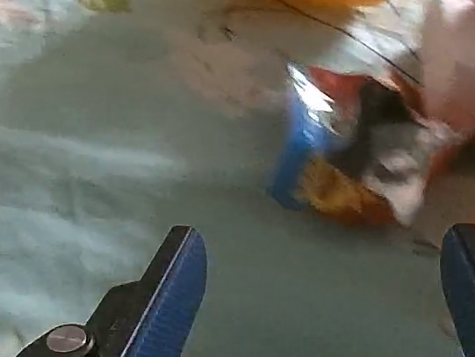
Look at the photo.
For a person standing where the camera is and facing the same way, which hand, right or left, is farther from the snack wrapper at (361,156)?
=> left
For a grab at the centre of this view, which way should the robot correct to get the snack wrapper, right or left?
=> right
